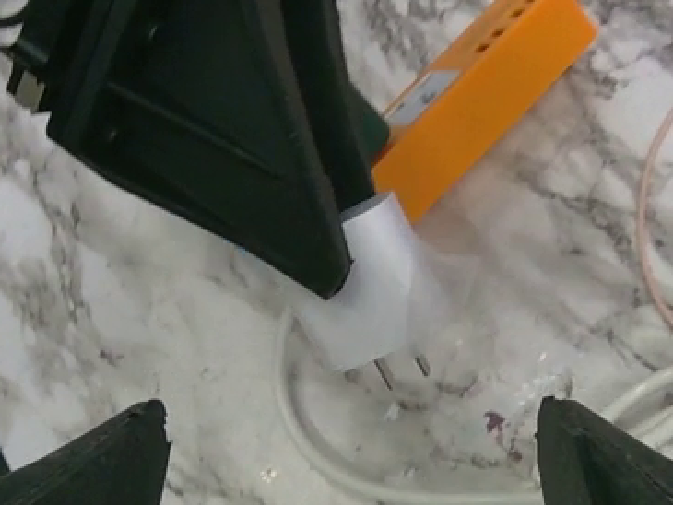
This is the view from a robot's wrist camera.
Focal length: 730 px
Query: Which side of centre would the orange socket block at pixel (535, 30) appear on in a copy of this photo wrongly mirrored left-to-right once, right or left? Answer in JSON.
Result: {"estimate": "left"}
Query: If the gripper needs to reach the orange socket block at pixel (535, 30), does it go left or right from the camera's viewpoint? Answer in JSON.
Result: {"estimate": "right"}
